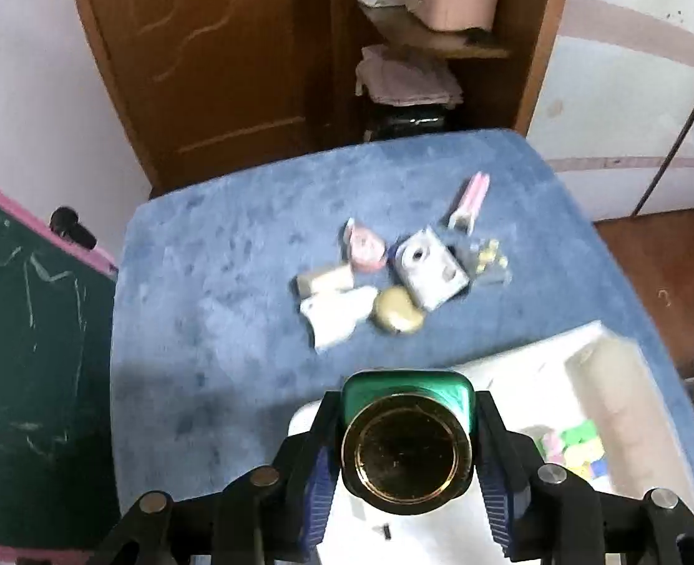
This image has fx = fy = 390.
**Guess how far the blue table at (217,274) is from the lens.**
Somewhere near 17.7 inches.

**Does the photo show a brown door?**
yes

